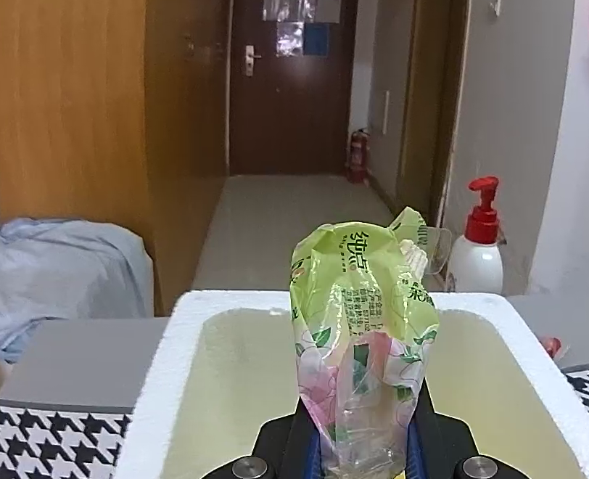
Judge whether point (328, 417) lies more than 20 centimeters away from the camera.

no

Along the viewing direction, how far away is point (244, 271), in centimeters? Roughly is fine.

About 228 centimeters from the camera.

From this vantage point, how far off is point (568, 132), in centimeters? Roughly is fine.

Its depth is about 121 centimeters.

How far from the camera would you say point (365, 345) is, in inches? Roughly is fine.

I'd estimate 4 inches.

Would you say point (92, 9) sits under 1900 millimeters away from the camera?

yes

